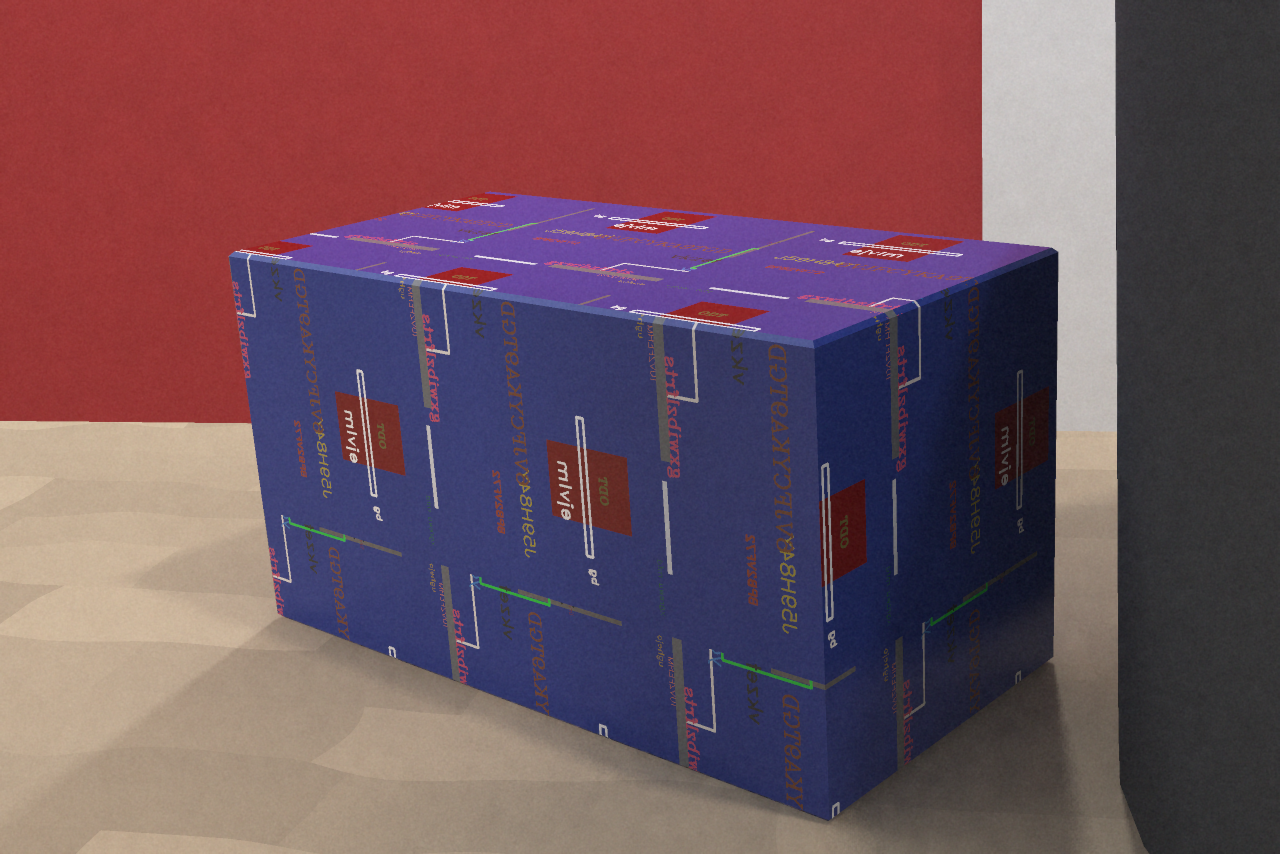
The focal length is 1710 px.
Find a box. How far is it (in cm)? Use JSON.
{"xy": [668, 471], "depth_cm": 24.7}
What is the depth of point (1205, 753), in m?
0.209
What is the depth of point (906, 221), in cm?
258.5
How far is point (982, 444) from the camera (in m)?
0.260
